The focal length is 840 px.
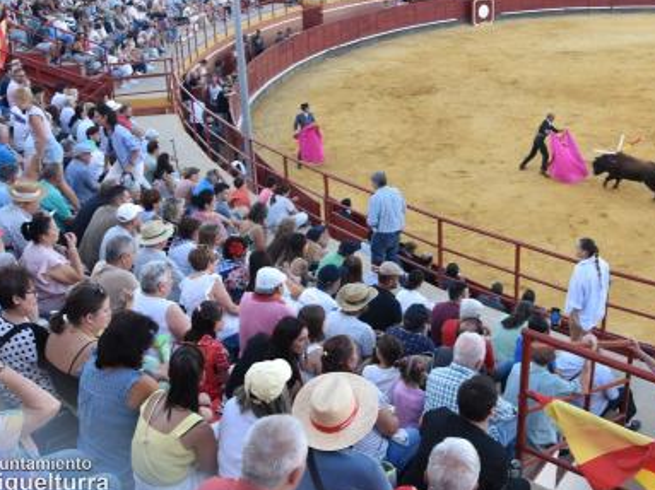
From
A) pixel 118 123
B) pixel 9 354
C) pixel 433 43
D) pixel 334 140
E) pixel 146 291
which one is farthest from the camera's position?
pixel 433 43

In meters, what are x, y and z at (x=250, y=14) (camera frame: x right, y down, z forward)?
(-2.48, -7.46, 27.14)

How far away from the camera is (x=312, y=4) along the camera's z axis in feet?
99.2

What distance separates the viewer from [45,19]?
18.4 meters

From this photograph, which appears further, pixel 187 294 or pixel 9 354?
pixel 187 294

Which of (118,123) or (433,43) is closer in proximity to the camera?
(118,123)

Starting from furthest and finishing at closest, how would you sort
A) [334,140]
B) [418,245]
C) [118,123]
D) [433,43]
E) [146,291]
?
[433,43], [334,140], [418,245], [118,123], [146,291]

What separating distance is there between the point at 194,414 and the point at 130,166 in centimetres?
674

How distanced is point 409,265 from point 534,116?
31.7 ft

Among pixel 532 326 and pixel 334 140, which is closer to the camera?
pixel 532 326

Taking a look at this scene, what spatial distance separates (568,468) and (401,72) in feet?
68.2

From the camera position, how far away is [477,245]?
12.2m

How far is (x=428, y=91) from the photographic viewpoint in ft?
71.2

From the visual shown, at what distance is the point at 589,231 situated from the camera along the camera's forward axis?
12.4m

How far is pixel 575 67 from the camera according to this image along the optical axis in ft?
78.1

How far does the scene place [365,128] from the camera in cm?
1849

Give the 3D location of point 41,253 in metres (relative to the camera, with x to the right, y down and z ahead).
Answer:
(-1.87, 0.05, 5.72)

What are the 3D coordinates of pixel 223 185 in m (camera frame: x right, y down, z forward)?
(-1.18, -0.69, 9.70)

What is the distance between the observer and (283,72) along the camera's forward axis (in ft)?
79.0

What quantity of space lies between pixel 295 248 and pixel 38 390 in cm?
390

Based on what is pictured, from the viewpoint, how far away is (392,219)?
9.79 m

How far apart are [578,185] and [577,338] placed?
7428 mm

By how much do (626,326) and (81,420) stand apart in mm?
7807
